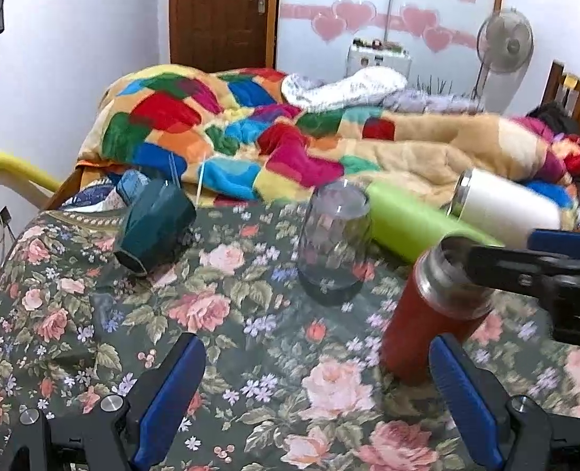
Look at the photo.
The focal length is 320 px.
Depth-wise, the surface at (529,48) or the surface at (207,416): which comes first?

In the depth comparison of the surface at (529,48) and the surface at (207,416), the closer one is the surface at (207,416).

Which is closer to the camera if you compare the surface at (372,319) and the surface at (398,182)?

Measured from the camera, the closer of the surface at (372,319) and the surface at (398,182) is the surface at (372,319).

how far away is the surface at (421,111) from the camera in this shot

The surface at (421,111) is at a depth of 30.8 inches.

